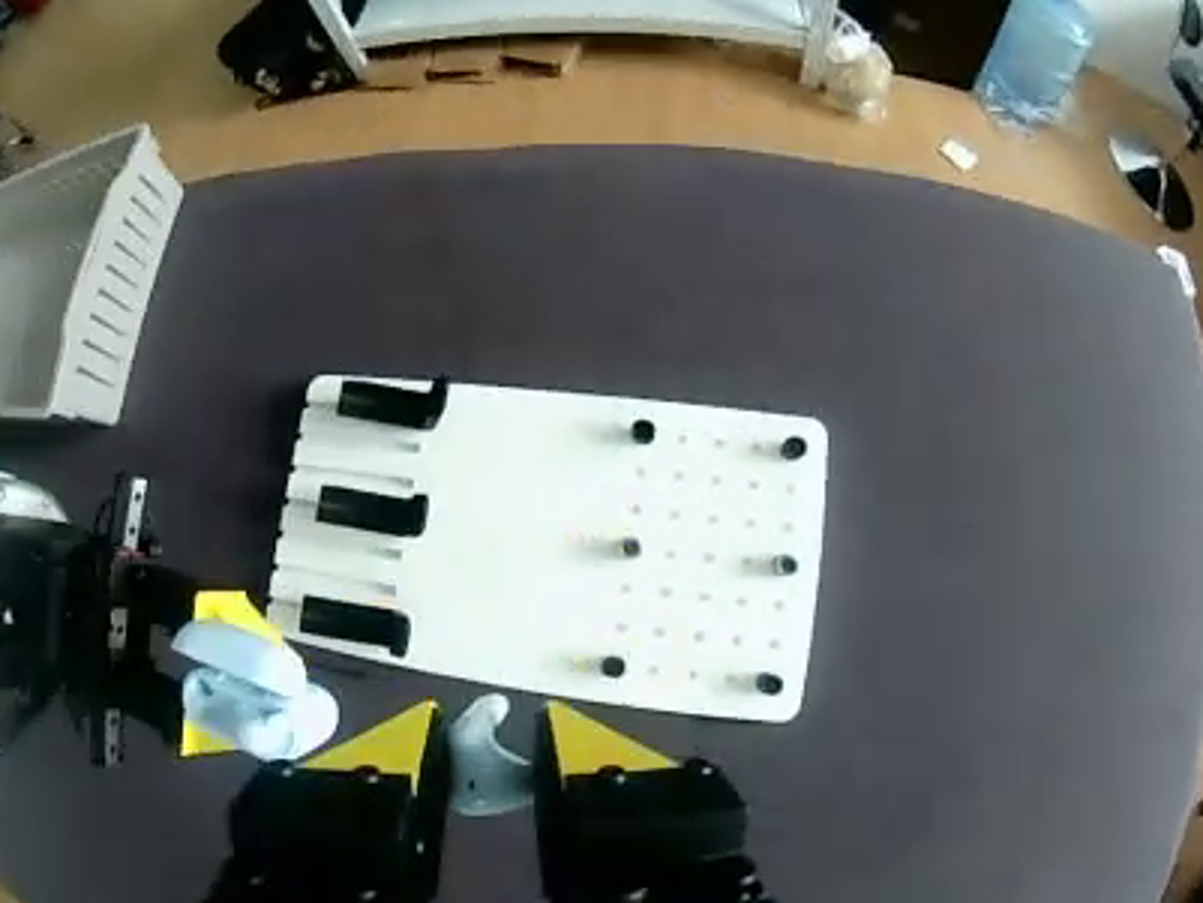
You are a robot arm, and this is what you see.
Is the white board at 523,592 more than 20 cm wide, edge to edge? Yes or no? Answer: no
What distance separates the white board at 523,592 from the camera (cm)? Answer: 32.3 cm
